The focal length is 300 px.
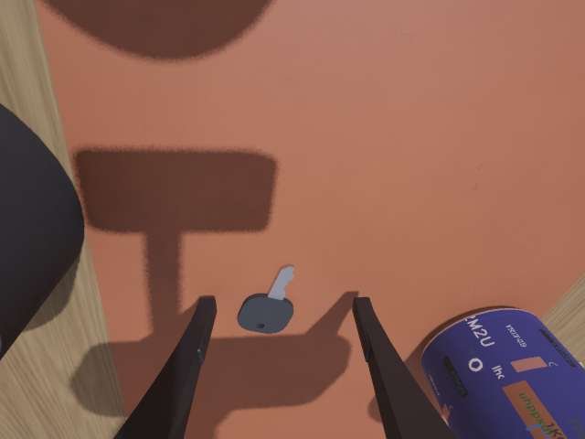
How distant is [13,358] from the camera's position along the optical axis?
164 millimetres

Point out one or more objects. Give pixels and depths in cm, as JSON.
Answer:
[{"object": "key", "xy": [269, 306], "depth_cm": 15.3}]

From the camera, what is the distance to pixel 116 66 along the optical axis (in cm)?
9.2

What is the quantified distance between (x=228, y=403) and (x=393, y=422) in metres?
0.149

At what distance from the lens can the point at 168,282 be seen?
5.60 inches

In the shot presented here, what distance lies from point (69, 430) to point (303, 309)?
195 millimetres

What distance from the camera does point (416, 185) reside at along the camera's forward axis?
125 mm

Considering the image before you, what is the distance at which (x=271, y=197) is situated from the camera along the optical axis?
12.2 cm

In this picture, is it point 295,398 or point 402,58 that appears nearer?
point 402,58

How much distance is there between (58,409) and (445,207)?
0.258m

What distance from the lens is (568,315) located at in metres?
0.187

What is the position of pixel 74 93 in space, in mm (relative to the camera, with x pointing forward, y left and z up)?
(95, 68, 39)

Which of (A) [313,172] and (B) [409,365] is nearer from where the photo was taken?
(A) [313,172]

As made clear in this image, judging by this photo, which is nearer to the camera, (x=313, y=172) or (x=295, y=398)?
(x=313, y=172)

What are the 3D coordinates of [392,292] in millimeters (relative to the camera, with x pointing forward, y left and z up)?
(160, -52, -38)

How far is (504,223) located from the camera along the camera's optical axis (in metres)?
0.140

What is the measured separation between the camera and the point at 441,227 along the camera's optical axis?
0.453 ft

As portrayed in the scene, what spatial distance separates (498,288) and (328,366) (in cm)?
10.9
